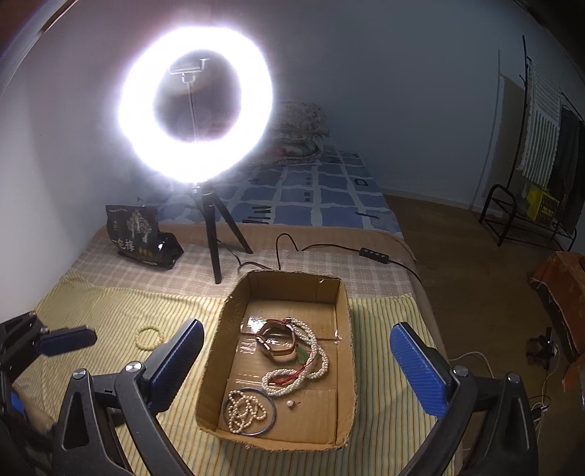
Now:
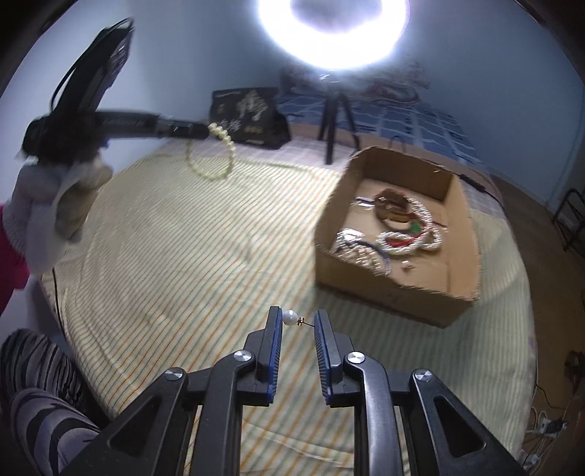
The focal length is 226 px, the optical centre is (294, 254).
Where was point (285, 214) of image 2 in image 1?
hidden
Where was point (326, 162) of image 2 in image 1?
[215, 281]
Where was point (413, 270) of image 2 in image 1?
[299, 405]
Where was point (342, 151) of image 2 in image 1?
[231, 259]
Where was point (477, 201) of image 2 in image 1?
[379, 281]
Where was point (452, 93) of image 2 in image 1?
[357, 130]
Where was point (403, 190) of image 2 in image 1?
[289, 307]
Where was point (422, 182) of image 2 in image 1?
[309, 293]
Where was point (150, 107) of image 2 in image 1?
[56, 223]
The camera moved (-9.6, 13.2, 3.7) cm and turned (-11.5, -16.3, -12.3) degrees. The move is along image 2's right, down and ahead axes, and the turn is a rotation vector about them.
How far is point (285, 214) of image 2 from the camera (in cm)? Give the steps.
Match in image 1: hidden, so can't triangulate
Estimated depth ≈ 32.2 cm
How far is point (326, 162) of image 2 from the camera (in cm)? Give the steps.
Match in image 1: (215, 281)
Lens distortion: too large to triangulate
Estimated depth ≈ 42.6 cm
